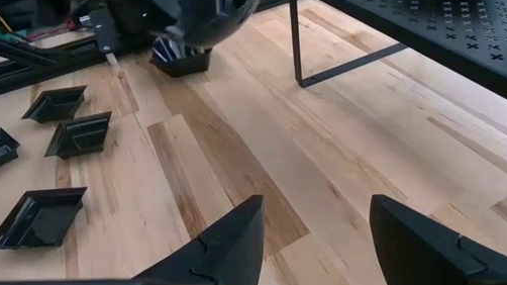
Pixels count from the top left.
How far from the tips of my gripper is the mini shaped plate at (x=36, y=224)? approximately 310 millimetres
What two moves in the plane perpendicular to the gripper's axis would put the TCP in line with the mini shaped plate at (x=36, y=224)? left: 245 millimetres; down: 108 millimetres
